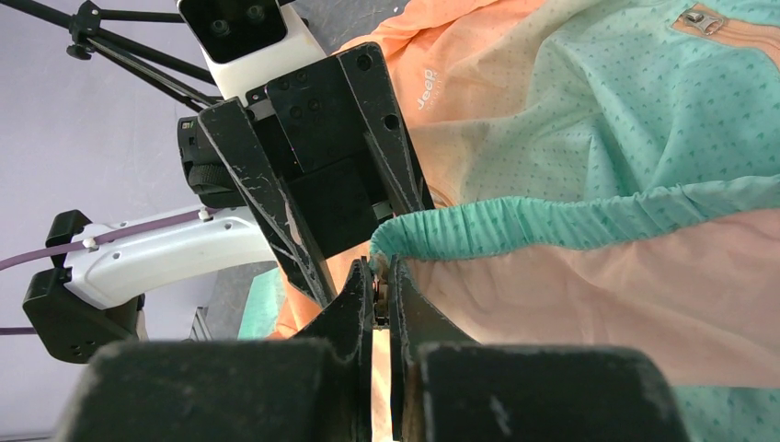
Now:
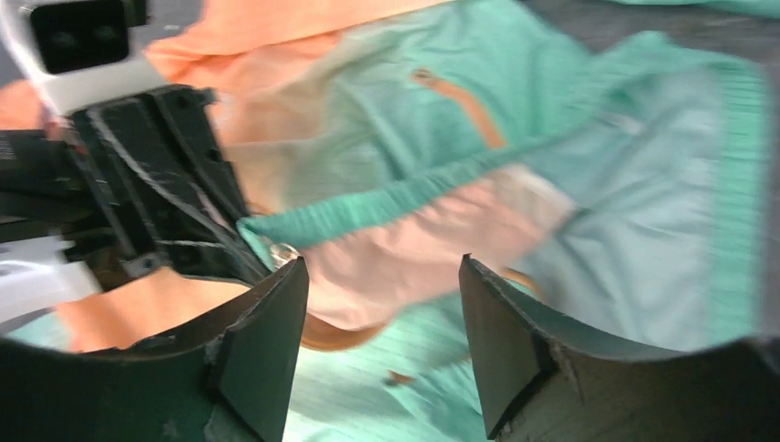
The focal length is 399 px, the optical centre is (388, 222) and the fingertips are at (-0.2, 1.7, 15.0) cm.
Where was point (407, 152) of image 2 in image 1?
[639, 138]
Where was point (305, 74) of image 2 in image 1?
[510, 35]
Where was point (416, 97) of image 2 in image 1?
[677, 53]
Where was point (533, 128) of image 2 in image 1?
out of view
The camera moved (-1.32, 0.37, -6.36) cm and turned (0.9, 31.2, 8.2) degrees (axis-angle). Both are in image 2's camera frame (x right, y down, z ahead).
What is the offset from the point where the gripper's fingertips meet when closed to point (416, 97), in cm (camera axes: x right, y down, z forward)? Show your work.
Same point in image 1: (677, 53)
Lens distortion: small
Without the rotation = (677, 53) rotated by (-0.9, -31.2, -8.2) degrees = (400, 71)
Shift in y = 71 − 97 = -26 px
Pixels from centre = 71 − 222 = -151 px
Depth = (focal length × move down − pixels from centre × move ahead) / shift = (399 × 0.37 − (-151) × (-6.36)) / (-26) = (147.63 − 960.36) / (-26) = -812.73 / (-26) = 31.3 cm
Right of the camera = (x − centre x) × depth / focal length = (416 − 388) × 31.3 / 399 = 2.2 cm
Down from the camera = (y − centre y) × depth / focal length = (97 − 222) × 31.3 / 399 = -9.8 cm
From the fingertips = (right, down, depth) − fingertips = (2.2, -9.8, 31.3) − (-0.2, 1.7, 15.0) = (2.4, -11.5, 16.3) cm
Would closing now pinch that exact spot? no
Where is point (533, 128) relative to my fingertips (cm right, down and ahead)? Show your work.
Same point in image 1: out of view, so can't triangulate
Estimated depth ≈ 26.8 cm
Right of the camera = (x − centre x) × depth / focal length = (533 − 388) × 26.8 / 399 = 9.7 cm
Down from the camera = (y − centre y) × depth / focal length = (128 − 222) × 26.8 / 399 = -6.3 cm
From the fingertips = (right, down, depth) − fingertips = (9.7, -6.3, 26.8) − (-0.2, 1.7, 15.0) = (9.9, -8.0, 11.8) cm
Would closing now pinch that exact spot? no
